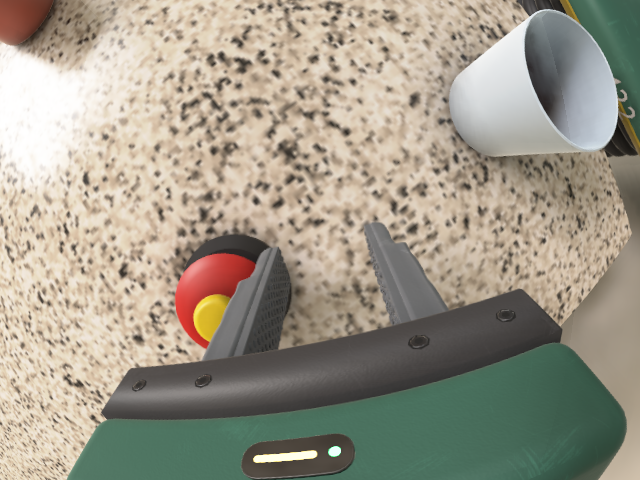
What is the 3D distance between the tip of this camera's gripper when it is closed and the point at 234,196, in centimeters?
8.1

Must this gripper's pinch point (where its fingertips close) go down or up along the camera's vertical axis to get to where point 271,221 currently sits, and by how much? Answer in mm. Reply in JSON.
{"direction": "up", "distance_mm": 21}

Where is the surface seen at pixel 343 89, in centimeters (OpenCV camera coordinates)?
(1.7, -10.7, 21.6)

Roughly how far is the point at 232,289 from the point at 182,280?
0.105ft

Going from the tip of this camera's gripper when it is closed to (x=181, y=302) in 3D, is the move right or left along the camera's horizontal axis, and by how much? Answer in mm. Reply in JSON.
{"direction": "left", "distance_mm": 87}

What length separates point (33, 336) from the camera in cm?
21.9

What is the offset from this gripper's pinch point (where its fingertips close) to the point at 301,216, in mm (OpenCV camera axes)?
(-16, -25, 40)

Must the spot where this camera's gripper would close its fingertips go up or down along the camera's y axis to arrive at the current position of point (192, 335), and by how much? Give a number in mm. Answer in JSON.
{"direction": "down", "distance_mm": 51}

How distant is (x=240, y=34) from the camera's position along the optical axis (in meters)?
0.204

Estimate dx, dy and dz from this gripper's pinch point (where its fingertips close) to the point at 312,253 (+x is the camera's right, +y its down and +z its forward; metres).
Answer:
(-0.009, 0.001, 0.044)

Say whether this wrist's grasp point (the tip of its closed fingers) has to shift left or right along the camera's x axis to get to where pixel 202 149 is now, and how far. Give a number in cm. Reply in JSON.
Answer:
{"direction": "left", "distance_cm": 8.6}

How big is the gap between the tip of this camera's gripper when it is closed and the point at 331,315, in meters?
0.070

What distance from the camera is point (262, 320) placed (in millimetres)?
123

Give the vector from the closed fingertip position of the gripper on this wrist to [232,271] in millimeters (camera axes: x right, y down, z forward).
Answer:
(-54, 10, -3)

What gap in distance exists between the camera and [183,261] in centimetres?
22.3

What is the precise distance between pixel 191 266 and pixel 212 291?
0.020m

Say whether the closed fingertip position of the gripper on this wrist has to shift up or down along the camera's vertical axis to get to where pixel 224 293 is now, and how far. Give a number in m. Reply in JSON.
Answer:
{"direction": "down", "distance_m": 0.023}

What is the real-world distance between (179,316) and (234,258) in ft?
0.173

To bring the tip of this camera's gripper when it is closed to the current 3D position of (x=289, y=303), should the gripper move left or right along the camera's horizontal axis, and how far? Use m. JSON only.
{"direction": "left", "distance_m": 0.025}

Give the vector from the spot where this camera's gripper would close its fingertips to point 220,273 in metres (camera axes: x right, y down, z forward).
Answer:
(-0.061, 0.011, -0.003)
